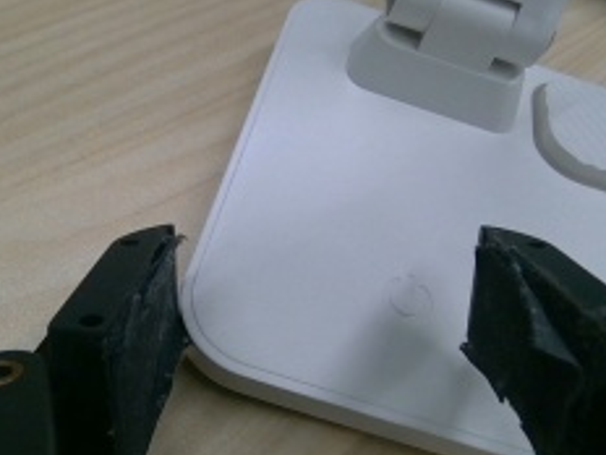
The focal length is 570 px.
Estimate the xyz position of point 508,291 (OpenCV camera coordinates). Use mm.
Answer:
(31, 10, 86)

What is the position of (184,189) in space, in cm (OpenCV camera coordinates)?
(-2.9, -0.9, 13.6)

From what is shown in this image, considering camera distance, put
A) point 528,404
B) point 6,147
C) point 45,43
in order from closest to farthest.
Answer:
point 528,404 < point 6,147 < point 45,43

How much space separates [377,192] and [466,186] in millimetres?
24

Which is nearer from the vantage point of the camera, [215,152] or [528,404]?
[528,404]

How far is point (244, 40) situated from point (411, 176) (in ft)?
0.254

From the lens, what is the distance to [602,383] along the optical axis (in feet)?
0.224

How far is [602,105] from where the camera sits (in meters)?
0.167

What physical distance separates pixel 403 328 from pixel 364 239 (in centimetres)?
2.1

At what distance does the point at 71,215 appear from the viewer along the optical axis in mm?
124

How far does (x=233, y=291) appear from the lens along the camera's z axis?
0.323 ft

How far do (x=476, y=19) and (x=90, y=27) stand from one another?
10.7 cm

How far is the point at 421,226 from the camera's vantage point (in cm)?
12.2

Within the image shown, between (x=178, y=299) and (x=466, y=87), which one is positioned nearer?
(x=178, y=299)

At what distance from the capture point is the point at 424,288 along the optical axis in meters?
0.110

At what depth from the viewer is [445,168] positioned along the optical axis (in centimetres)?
13.8

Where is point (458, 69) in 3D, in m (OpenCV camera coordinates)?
(0.039, -0.039, 0.144)

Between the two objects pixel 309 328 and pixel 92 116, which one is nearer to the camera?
pixel 309 328

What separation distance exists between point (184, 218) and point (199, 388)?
4.0cm

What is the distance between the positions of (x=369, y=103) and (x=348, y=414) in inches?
3.19

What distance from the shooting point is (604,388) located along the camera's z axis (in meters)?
0.069

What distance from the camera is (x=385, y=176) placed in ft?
0.429

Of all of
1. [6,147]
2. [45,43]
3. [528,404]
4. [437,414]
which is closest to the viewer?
[528,404]
